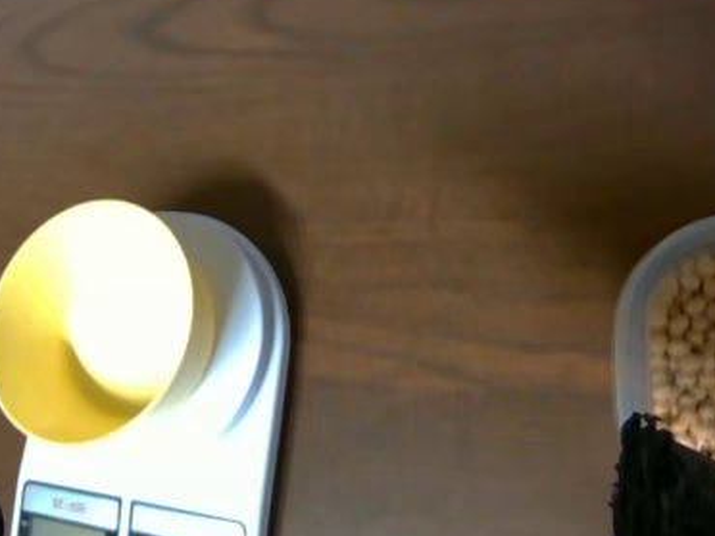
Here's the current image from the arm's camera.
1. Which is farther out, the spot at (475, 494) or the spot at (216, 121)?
The spot at (216, 121)
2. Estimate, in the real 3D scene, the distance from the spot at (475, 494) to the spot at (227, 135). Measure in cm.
25.6cm
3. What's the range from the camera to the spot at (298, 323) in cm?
34.4cm
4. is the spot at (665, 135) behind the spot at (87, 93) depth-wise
No
